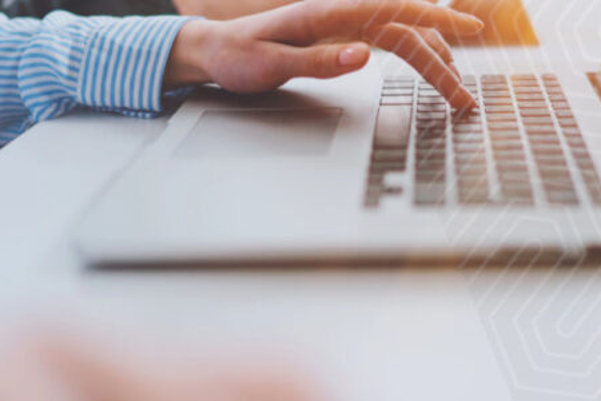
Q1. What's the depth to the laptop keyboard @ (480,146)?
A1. ~40.3 cm

